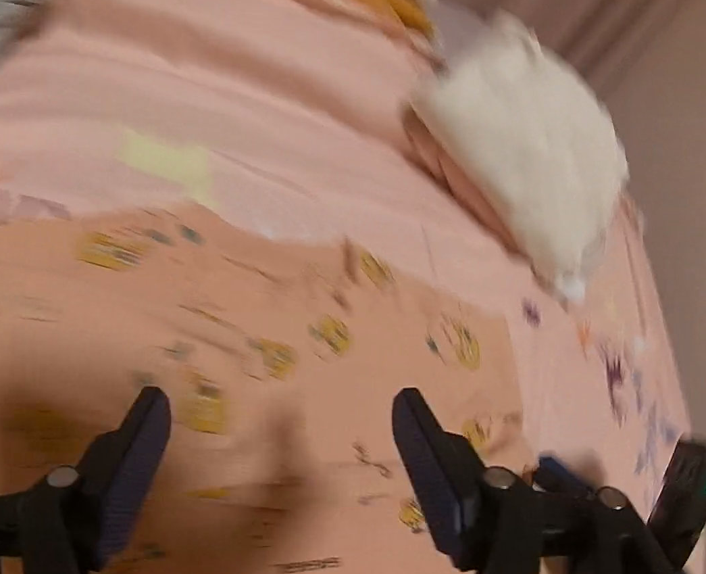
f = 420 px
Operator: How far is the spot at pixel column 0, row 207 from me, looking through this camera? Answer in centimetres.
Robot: 16.3
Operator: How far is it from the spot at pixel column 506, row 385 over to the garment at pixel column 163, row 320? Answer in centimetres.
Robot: 25.0
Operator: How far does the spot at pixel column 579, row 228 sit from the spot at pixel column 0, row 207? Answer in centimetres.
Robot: 50.8
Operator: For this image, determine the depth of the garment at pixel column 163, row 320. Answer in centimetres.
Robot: 18.9
